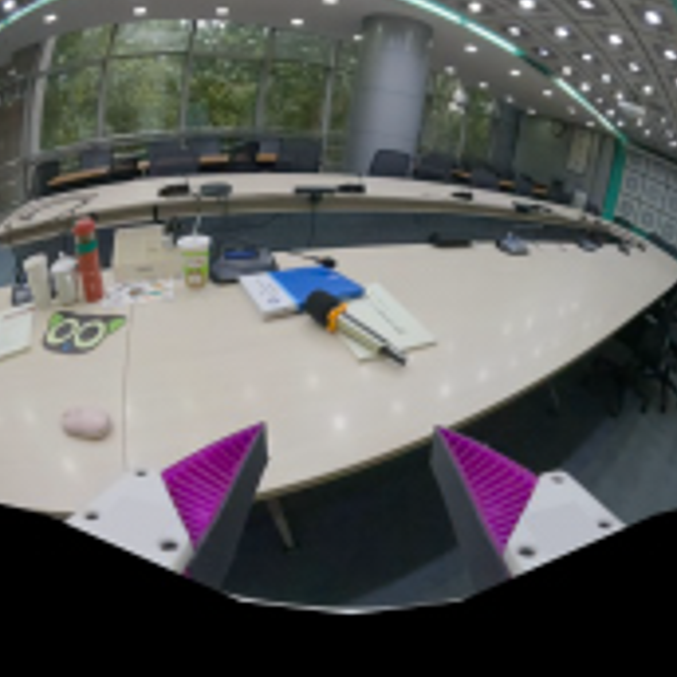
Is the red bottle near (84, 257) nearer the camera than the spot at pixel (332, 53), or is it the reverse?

the red bottle near (84, 257)

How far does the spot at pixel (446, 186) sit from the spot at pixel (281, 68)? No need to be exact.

about 3.6 metres

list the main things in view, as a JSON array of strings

["gripper fingers", "conference table", "pink mouse", "cat-face-shaped flat item", "red bottle", "white containers", "cup with straw", "dark desk device", "blue folder", "papers", "microphone", "chairs", "round column", "windows", "ceiling lights"]

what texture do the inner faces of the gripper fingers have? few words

parallel raised ridges

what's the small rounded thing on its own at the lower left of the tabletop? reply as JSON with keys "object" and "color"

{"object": "computer mouse", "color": "pale pink"}

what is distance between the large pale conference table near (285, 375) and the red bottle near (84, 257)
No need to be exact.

about 0.6 metres

